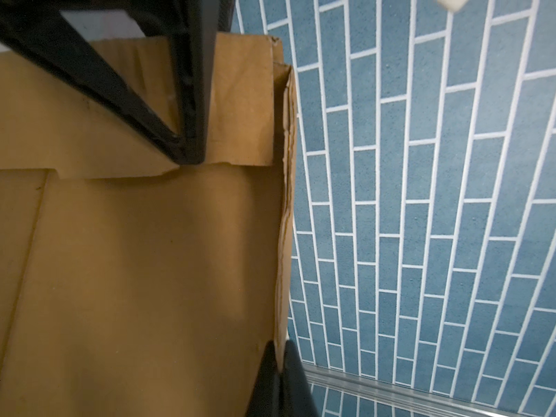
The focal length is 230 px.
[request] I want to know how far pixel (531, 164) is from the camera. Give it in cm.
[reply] Roughly 32.9 cm.
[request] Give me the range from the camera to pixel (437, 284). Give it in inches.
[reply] Approximately 17.5 in.
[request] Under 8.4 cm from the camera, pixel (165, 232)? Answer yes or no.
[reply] no
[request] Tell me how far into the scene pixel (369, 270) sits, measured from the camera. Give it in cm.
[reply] Close to 48.5 cm.
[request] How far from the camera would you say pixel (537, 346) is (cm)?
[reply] Close to 42.3 cm.
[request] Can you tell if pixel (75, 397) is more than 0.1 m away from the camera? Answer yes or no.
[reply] yes
